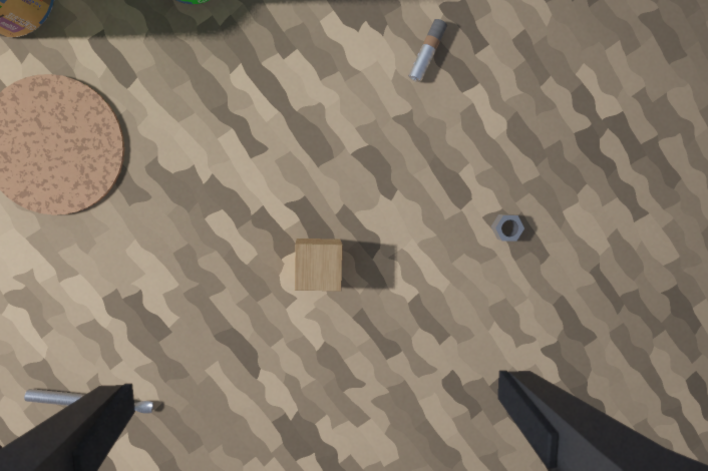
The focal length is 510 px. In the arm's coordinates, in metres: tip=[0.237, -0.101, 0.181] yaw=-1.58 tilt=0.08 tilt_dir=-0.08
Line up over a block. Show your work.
Block: pixel (318, 265)
Where the gripper would land: (314, 265)
Error right in the picture ~ 0.003 m
Error up in the picture ~ 0.000 m
Picture right, in the arm's axes = (cos(yaw), sin(yaw)) = (cos(-1.58), sin(-1.58)) = (-0.009, -1.000)
Picture up, in the arm's axes = (-sin(yaw), cos(yaw)) = (1.000, -0.009)
Move = error right * picture right + error up * picture up = 0.003 * (-0.009, -1.000) + 0.000 * (1.000, -0.009) = (0.000, -0.003) m
New position = tip + move = (0.237, -0.101) + (0.000, -0.003) = (0.237, -0.104) m
Distance to move = sqrt(0.000**2 + (-0.003)**2) = 0.003 m
Lined up already (within 0.02 m)? 0.003 < 0.02, so yes
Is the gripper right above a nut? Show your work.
Nut: pixel (515, 228)
Where the gripper would land: (314, 265)
Error right in the picture ~ 0.153 m
Error up in the picture ~ 0.018 m
Picture right, in the arm's axes = (cos(yaw), sin(yaw)) = (cos(-1.58), sin(-1.58)) = (-0.009, -1.000)
Picture up, in the arm's axes = (-sin(yaw), cos(yaw)) = (1.000, -0.009)
Move = error right * picture right + error up * picture up = 0.153 * (-0.009, -1.000) + 0.018 * (1.000, -0.009) = (0.017, -0.153) m
New position = tip + move = (0.237, -0.101) + (0.017, -0.153) = (0.254, -0.254) m
Distance to move = sqrt(0.017**2 + (-0.153)**2) = 0.154 m
Lined up (within 0.02 m)? 0.154 >= 0.02, so no
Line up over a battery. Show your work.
Battery: pixel (427, 50)
Where the gripper would land: (314, 265)
Error right in the picture ~ 0.085 m
Error up in the picture ~ 0.149 m
Picture right, in the arm's axes = (cos(yaw), sin(yaw)) = (cos(-1.58), sin(-1.58)) = (-0.009, -1.000)
Picture up, in the arm's axes = (-sin(yaw), cos(yaw)) = (1.000, -0.009)
Move = error right * picture right + error up * picture up = 0.085 * (-0.009, -1.000) + 0.149 * (1.000, -0.009) = (0.148, -0.086) m
New position = tip + move = (0.237, -0.101) + (0.148, -0.086) = (0.385, -0.187) m
Distance to move = sqrt(0.148**2 + (-0.086)**2) = 0.171 m
Lined up already (within 0.02 m)? 0.171 >= 0.02, so no
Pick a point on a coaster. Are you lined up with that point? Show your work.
Coaster: pixel (51, 144)
Where the gripper would land: (314, 265)
Error right in the picture ~ -0.185 m
Error up in the picture ~ 0.088 m
Picture right, in the arm's axes = (cos(yaw), sin(yaw)) = (cos(-1.58), sin(-1.58)) = (-0.009, -1.000)
Picture up, in the arm's axes = (-sin(yaw), cos(yaw)) = (1.000, -0.009)
Move = error right * picture right + error up * picture up = -0.185 * (-0.009, -1.000) + 0.088 * (1.000, -0.009) = (0.090, 0.184) m
New position = tip + move = (0.237, -0.101) + (0.090, 0.184) = (0.327, 0.083) m
Distance to move = sqrt(0.090**2 + 0.184**2) = 0.205 m
Lined up (within 0.02 m)? 0.205 >= 0.02, so no
